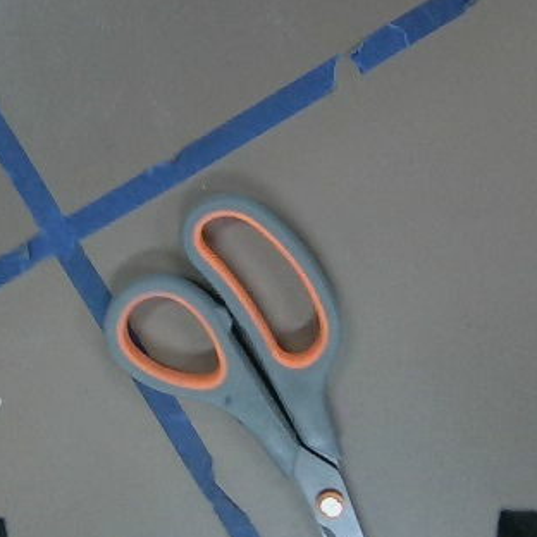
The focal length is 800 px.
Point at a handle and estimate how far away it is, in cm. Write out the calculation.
Position in the image: (296, 374)
Endpoints: (250, 343), (332, 292)
Size in pixels = √((332 − 250)² + (343 − 292)²) = 97 px
Real size ≈ 3.4 cm
Distance = focal length × real size ÷ size in pixels = 800 × 3.4 ÷ 97 = 28.0 cm
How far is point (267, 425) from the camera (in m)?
0.283
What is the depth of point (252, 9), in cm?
26.4
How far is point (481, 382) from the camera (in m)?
0.281
